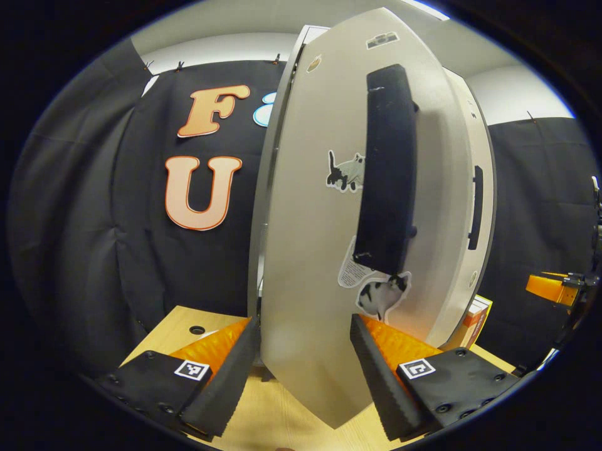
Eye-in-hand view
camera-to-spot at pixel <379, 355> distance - 3.1 inches.
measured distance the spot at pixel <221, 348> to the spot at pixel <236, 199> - 28.4 inches.
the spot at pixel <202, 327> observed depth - 25.2 inches.
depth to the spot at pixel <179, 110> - 25.9 inches.
